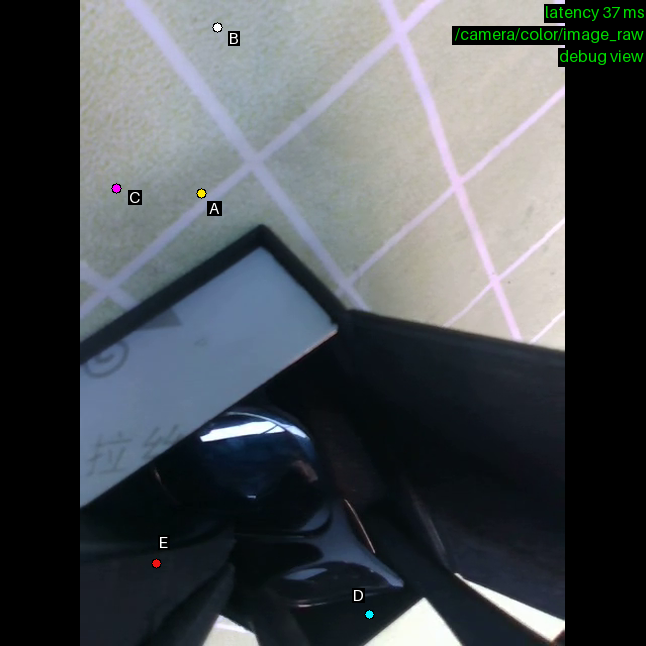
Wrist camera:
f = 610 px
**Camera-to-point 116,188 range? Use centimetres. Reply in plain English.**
It's roughly 13.8 cm from the lens.

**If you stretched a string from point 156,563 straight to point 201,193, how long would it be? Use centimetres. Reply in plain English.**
About 9.2 cm, straight-line.

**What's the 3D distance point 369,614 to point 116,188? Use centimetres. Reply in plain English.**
Around 17.7 cm.

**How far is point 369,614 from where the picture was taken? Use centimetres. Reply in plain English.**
Point 369,614 sits about 22.7 cm away.

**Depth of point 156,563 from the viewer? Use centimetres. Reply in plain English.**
I'd say 8.4 cm.

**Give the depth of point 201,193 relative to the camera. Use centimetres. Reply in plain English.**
14.9 cm from the camera.

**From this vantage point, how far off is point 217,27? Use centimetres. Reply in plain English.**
Point 217,27 sits about 13.0 cm away.

